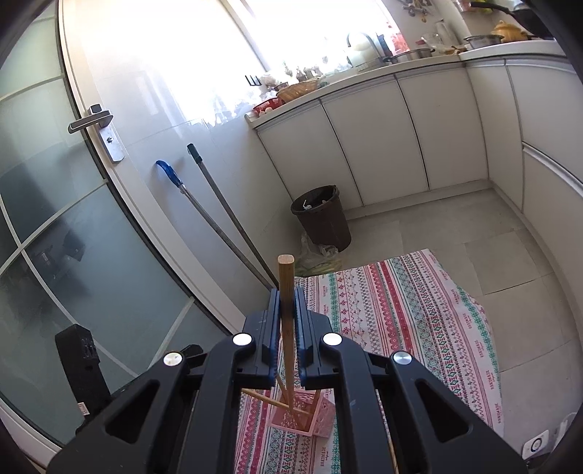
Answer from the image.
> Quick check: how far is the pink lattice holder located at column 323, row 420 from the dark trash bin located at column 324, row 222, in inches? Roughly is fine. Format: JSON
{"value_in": 34}
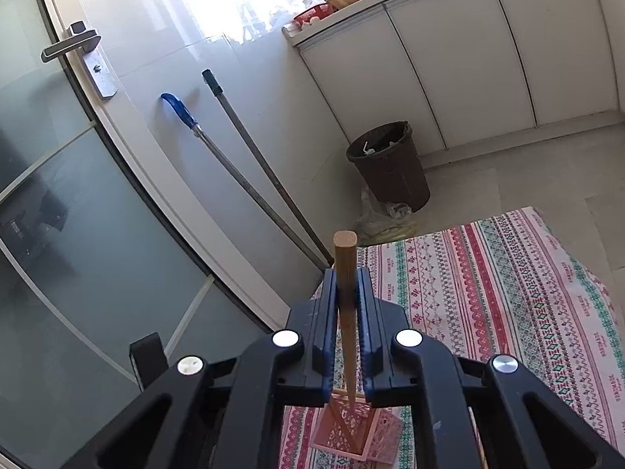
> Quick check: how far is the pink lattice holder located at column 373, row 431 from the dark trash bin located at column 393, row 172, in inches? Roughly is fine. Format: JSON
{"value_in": 35}
